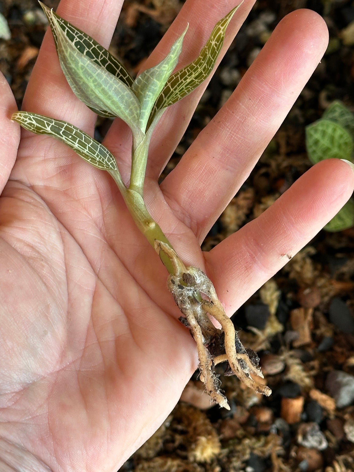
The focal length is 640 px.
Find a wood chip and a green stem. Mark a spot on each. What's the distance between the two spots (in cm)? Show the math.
Wood chip: pixel (302, 325), depth ~ 23.5 cm
Green stem: pixel (145, 221), depth ~ 18.4 cm
Offset across the image ~ 6.7 cm
Depth offset = 23.5 - 18.4 = 5.1 cm
Straight-line distance = sqrt(offset across the image**2 + depth offset**2) = sqrt(6.7**2 + 5.1**2) = 8.4 cm
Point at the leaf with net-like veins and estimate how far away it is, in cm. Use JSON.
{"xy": [96, 83], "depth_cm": 18.1}
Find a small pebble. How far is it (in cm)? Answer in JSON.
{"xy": [311, 436], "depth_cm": 21.8}
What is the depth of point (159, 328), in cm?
17.6
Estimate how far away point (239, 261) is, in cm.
18.5
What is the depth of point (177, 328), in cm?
17.9
